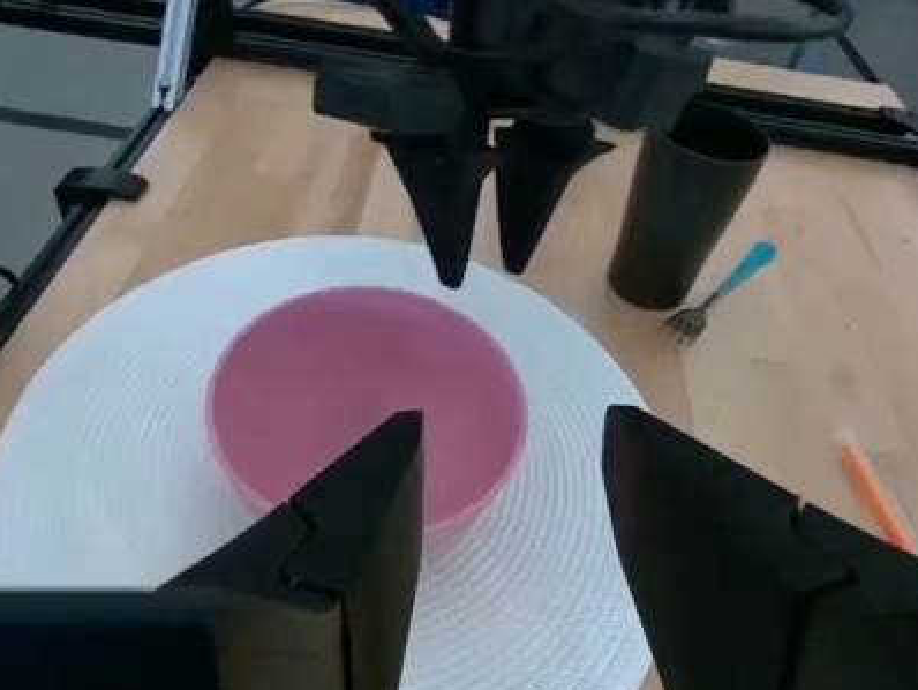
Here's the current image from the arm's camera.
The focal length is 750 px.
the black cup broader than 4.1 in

No

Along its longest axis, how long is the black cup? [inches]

~5.6 in

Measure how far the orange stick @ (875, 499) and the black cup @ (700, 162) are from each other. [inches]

~8.7 in

